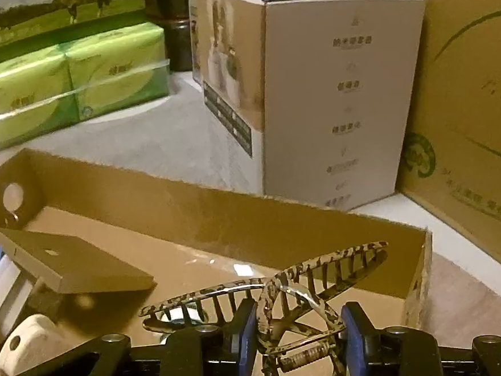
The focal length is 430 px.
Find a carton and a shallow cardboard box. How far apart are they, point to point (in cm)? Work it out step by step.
Carton: pixel (306, 55), depth ≈ 25.9 cm
Shallow cardboard box: pixel (182, 232), depth ≈ 30.9 cm
Gap in the image plane ≈ 14.7 cm
Depth gap = 30.9 - 25.9 = 5.0 cm
Straight-line distance = √(gap in the image plane² + depth gap²) = √(14.7² + 5.0²) = 15.5 cm
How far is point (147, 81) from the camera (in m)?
0.512
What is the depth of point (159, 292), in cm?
28.2
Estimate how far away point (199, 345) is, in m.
0.088
